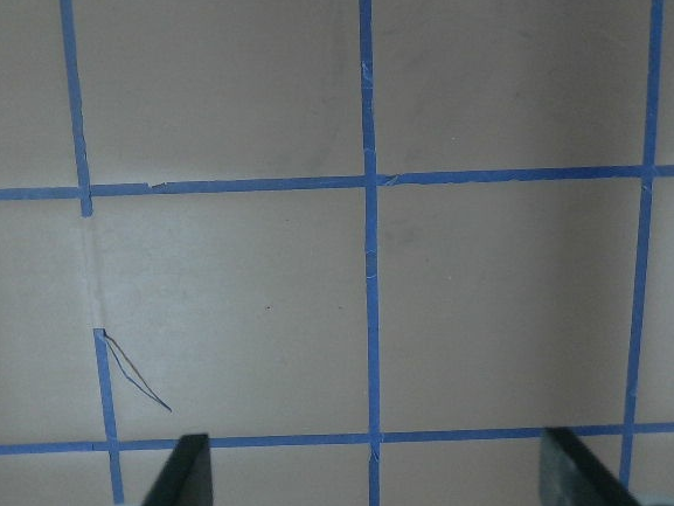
point column 646, row 49 further from lens than point column 216, row 475
Reply YES or NO. -> NO.
How far is point column 241, row 103 away from point column 222, row 171? No need to be exact. -> Around 6 cm.
For this image, determine the depth of point column 162, row 56. No need to be exact. -> 44 cm or so.
Guess how far point column 222, row 171 is from the lens. No need to be exact. -> 46 cm.
In this picture, how far from the camera is point column 655, row 385? No need to be exact. -> It's roughly 51 cm from the lens.
Point column 162, row 56 and point column 216, row 475: distance? No need to be exact. -> Looks like 38 cm.
Point column 164, row 235 is how far from the camera? No need to be exact. -> I'd estimate 47 cm.
